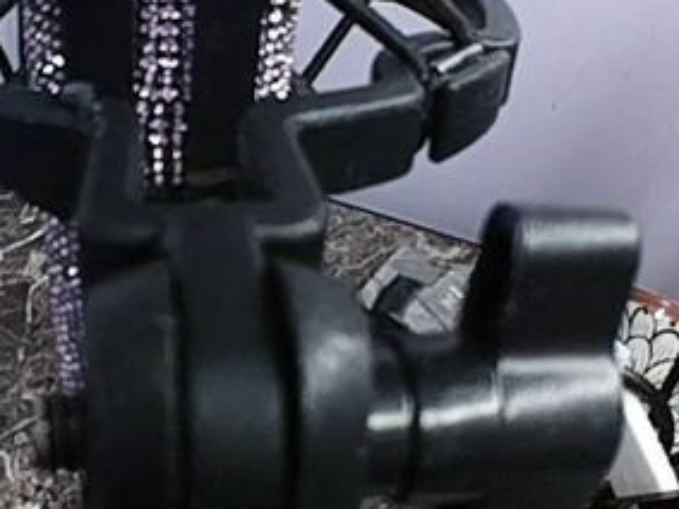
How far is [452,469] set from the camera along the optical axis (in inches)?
2.28

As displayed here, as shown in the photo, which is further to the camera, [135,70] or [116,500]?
[135,70]

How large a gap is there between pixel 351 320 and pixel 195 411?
11 millimetres

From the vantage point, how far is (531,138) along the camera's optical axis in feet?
2.269

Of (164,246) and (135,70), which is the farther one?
(135,70)

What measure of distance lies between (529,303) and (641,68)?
24.97 inches

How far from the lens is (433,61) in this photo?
10.0 cm

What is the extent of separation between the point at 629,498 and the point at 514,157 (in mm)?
545

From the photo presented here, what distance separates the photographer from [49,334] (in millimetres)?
503

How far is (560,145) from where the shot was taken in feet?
2.248

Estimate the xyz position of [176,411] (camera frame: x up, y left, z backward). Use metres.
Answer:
(-0.009, 0.009, -0.045)

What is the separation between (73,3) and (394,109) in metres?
0.039

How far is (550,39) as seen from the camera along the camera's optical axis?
646 millimetres

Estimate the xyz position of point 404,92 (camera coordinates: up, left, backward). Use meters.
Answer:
(0.018, -0.007, -0.091)

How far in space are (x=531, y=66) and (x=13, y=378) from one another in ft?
1.536

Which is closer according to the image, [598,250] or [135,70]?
[598,250]

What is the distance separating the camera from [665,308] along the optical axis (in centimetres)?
55.1

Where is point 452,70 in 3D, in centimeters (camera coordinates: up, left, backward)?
(2.2, -1.4, -9.9)

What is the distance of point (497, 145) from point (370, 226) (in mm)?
138

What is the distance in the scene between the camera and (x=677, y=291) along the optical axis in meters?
0.705

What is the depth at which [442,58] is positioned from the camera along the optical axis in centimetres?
10.1
